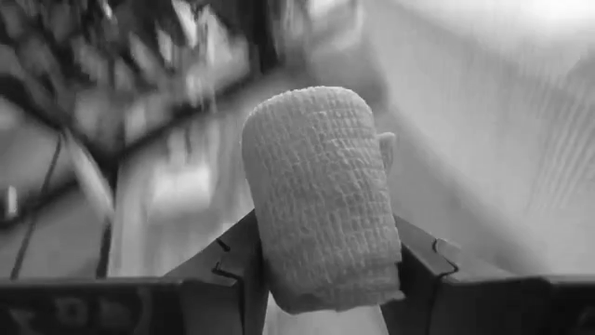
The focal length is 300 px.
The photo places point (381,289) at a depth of 7 cm.
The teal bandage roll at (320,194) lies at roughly 7 cm from the camera.
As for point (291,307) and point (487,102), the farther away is point (487,102).
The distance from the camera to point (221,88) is 57 cm.
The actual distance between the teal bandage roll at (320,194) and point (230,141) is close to 40 cm.
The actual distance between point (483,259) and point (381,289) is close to 25 cm.
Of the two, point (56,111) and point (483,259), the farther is point (56,111).
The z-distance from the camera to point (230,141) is 46 cm.
